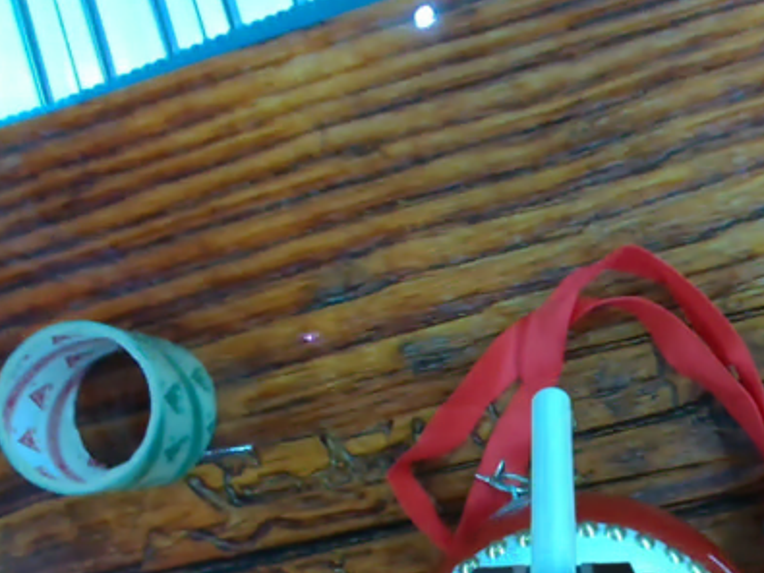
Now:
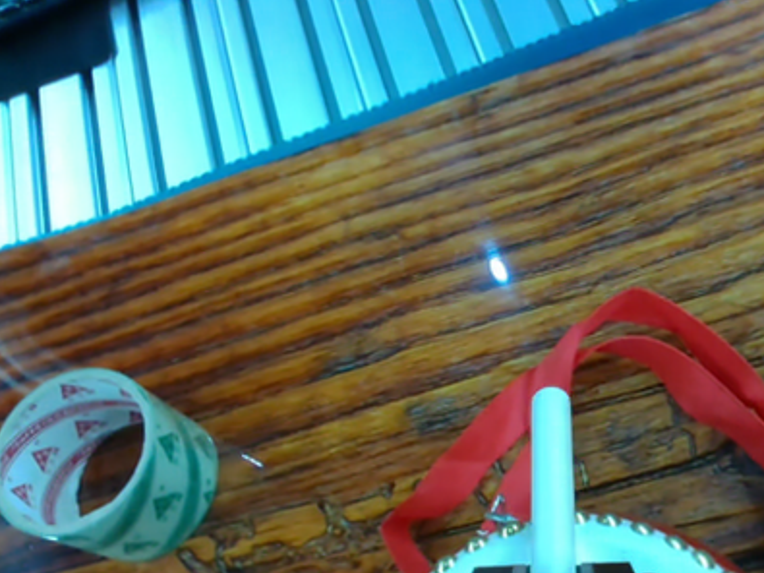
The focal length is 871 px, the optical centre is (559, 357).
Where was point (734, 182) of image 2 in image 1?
[730, 117]
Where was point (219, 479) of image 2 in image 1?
[218, 409]
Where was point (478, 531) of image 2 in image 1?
[475, 472]
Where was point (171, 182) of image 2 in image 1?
[120, 68]
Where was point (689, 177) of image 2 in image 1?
[685, 106]
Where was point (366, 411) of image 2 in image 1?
[360, 346]
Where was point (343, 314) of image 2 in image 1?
[328, 240]
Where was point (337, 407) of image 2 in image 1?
[330, 341]
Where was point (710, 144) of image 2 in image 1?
[710, 67]
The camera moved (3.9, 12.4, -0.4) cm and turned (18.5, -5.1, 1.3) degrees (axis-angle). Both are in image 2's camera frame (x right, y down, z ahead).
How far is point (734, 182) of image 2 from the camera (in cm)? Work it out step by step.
Same point in image 1: (730, 117)
Lens distortion: small
With the camera's turn undone = (730, 117) rotated by (-18.5, 5.1, -1.3) degrees = (803, 398)
Parallax in y = 398 - 182 = 216 px
Pixels from centre = 398 - 357 = 41 px
Depth = (focal length × move down - pixels from centre × move ahead) / parallax = (871 × 12.4 - 41 × (-0.4)) / 216 = (10800.4 - (-16.4)) / 216 = 10816.8 / 216 = 50.1 cm
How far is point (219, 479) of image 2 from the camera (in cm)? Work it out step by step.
Same point in image 1: (218, 409)
Lens distortion: small
With the camera's turn undone = (218, 409) rotated by (-18.5, 5.1, -1.3) degrees = (288, 709)
Parallax in y = 709 - 479 = 230 px
Pixels from centre = 709 - 357 = 352 px
Depth = (focal length × move down - pixels from centre × move ahead) / parallax = (871 × 12.4 - 352 × (-0.4)) / 230 = (10800.4 - (-140.8)) / 230 = 10941.2 / 230 = 47.6 cm
